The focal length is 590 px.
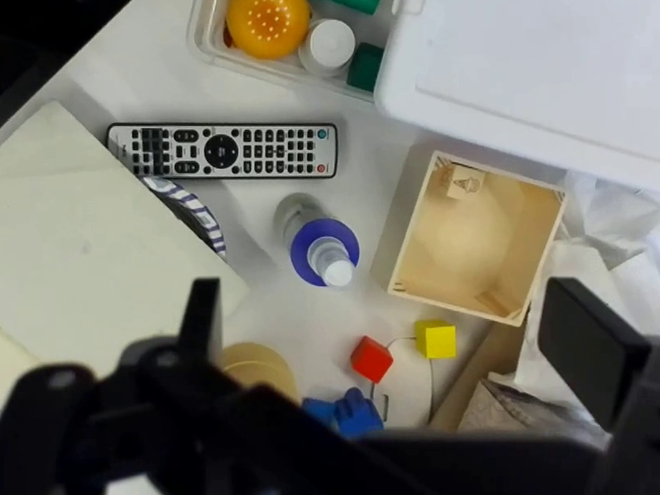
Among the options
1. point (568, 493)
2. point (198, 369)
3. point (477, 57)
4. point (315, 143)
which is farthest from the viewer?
point (315, 143)

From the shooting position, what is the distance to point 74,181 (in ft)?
1.592

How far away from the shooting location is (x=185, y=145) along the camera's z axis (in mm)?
519

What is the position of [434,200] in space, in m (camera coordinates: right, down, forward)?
(0.101, -0.046, 0.596)

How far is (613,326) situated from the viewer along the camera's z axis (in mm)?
137

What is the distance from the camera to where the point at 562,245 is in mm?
604

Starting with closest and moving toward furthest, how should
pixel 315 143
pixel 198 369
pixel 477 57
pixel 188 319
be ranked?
pixel 198 369
pixel 188 319
pixel 477 57
pixel 315 143

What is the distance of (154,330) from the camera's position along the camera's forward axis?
1.718 feet

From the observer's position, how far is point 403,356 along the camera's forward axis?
2.061ft

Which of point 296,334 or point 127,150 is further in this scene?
point 296,334

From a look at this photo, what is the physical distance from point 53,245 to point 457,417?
0.432m

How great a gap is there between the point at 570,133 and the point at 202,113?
0.309 meters

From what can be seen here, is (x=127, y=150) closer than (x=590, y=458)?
No

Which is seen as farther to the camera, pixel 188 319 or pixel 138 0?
pixel 138 0

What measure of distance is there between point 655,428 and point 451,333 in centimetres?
51.4

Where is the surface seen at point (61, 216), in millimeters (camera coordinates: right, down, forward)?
(-230, -26, 487)

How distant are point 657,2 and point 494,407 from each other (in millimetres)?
366

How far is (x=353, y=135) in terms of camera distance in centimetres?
56.8

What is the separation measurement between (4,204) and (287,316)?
0.918 ft

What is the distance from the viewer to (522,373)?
59.2 centimetres

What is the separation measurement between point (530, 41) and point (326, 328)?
31.8 centimetres

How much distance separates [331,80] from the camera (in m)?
0.549

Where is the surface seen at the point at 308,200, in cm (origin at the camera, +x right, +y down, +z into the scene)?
(-2.1, -4.4, 56.1)
